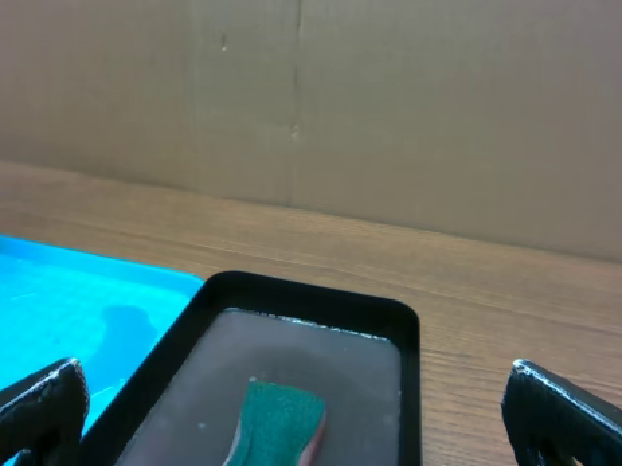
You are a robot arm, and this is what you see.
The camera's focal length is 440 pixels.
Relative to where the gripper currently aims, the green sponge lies 0.7 cm to the left and 16.4 cm down.
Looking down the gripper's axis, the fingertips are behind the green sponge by 13.8 cm.
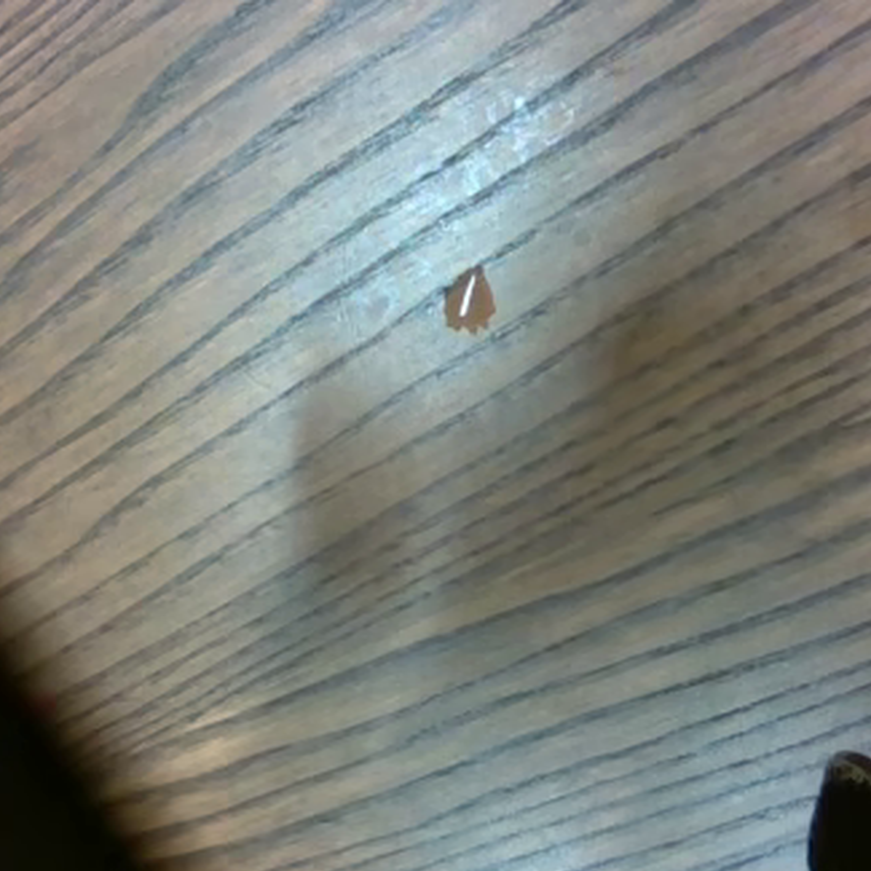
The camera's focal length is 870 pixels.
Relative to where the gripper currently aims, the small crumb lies 1.3 cm to the right and 3.6 cm up.
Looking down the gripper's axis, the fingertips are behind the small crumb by 8.5 cm.
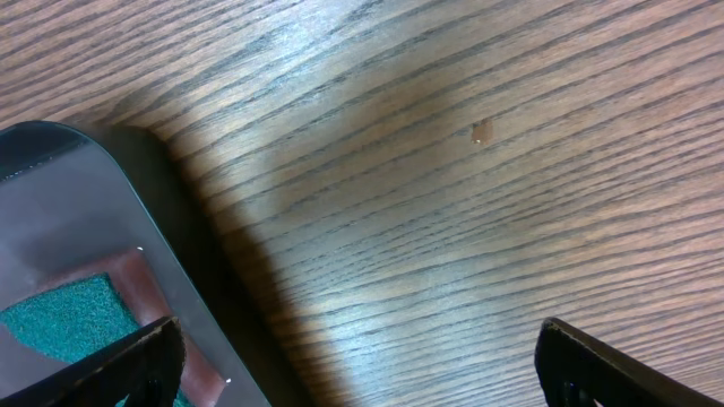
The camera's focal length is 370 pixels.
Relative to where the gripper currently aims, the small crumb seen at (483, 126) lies 5.3 cm to the right and 3.6 cm up.
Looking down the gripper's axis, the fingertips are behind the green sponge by 4.7 cm.
